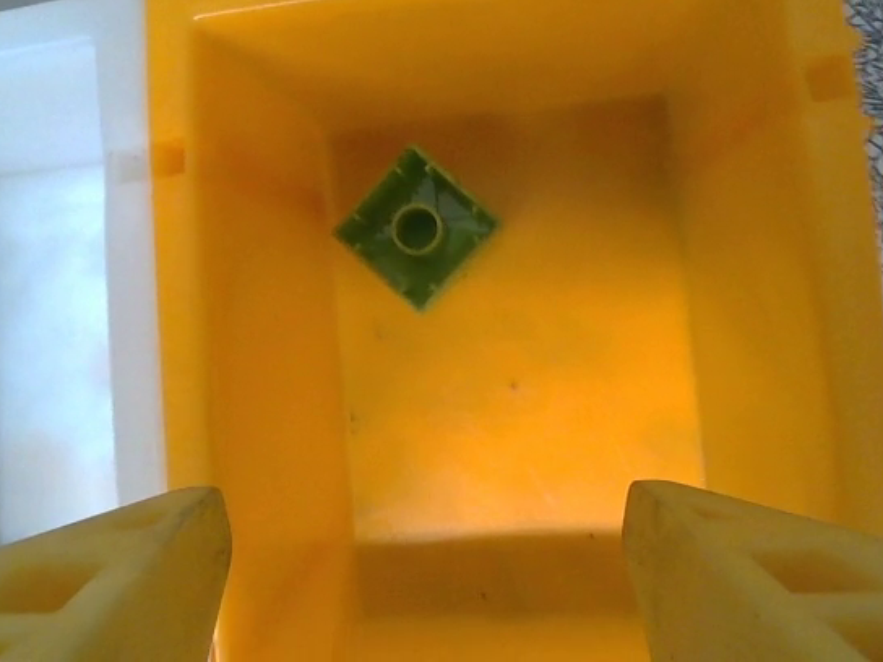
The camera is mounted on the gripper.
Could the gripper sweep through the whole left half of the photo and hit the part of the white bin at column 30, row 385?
yes

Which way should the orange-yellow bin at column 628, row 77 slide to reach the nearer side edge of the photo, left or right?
right

